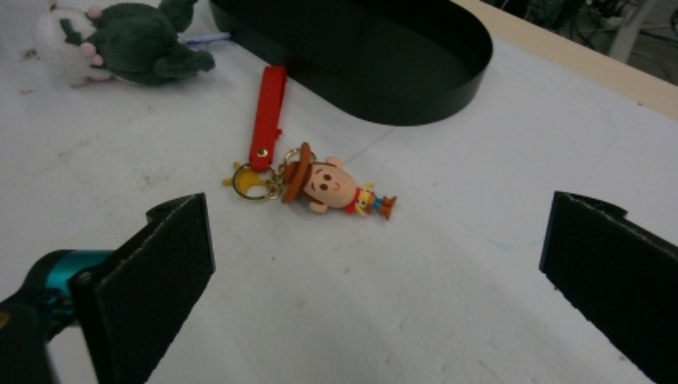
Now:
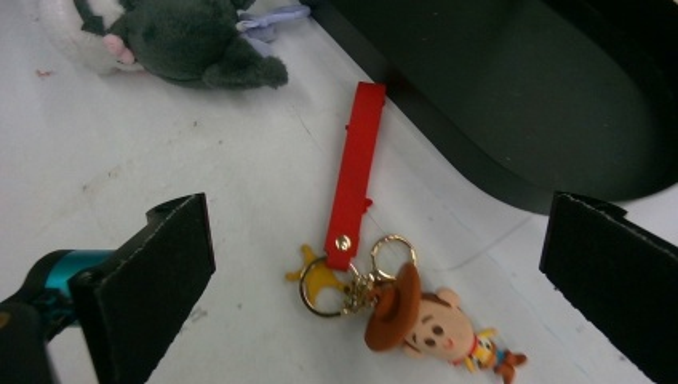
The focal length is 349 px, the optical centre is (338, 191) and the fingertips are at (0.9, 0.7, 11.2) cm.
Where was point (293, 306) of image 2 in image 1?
[230, 200]
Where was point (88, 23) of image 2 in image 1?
[70, 36]
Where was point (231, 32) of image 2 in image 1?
[173, 39]
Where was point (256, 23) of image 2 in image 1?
[191, 38]
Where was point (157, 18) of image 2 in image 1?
[120, 29]
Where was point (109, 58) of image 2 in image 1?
[84, 62]
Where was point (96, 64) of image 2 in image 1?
[72, 72]
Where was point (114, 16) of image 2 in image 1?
[89, 33]
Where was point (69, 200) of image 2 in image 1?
[48, 164]
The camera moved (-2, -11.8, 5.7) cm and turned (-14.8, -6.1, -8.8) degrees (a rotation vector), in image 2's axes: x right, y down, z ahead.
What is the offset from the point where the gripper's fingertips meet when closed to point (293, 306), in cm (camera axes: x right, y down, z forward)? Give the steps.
In image 1: (230, 200)
Lens distortion: small
Corrected for the turn = (230, 200) rotated by (14.8, 6.1, 8.8) degrees = (274, 95)
Shift in y = 95 - 306 = -211 px
Pixels from centre = 95 - 191 = -96 px
Depth = (focal length * move down - pixels from centre * move ahead) / shift = (349 * (-11.8) - (-96) * 5.7) / (-211) = (-4118.2 - (-547.2)) / (-211) = -3571 / (-211) = 16.9 cm
Right of the camera = (x - centre x) * depth / focal length = (293 - 338) * 16.9 / 349 = -2.2 cm
Down from the camera = (y - centre y) * depth / focal length = (306 - 191) * 16.9 / 349 = 5.6 cm
From the fingertips = (right, down, depth) - fingertips = (-2.2, 5.6, 16.9) - (0.9, 0.7, 11.2) = (-3.1, 4.9, 5.7) cm
Between the fingers? no
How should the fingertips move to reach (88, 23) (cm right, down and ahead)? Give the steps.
In image 1: (70, 36)
Lens distortion: small
Corrected for the turn = (70, 36) rotated by (14.8, 6.1, 8.8) degrees = (120, -114)
Shift in y = -114 - 23 = -137 px
Pixels from centre = -114 - 191 = -305 px
Depth = (focal length * move down - pixels from centre * move ahead) / shift = (349 * (-11.8) - (-305) * 5.7) / (-137) = (-4118.2 - (-1738.5)) / (-137) = -2379.7 / (-137) = 17.4 cm
Right of the camera ≈ -12.6 cm
Down from the camera ≈ -8.5 cm
From the fingertips = (right, down, depth) - fingertips = (-12.6, -8.5, 17.4) - (0.9, 0.7, 11.2) = (-13.5, -9.2, 6.2) cm
Between the fingers? no
